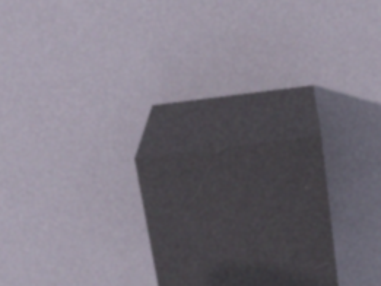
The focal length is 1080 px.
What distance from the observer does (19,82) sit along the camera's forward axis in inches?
7.34

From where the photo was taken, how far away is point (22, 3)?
0.182 m

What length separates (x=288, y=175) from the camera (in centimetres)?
15.9

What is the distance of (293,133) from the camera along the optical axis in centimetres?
16.0

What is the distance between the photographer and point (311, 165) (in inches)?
6.24

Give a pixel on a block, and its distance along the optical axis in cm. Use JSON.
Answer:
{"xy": [238, 204], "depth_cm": 16.1}
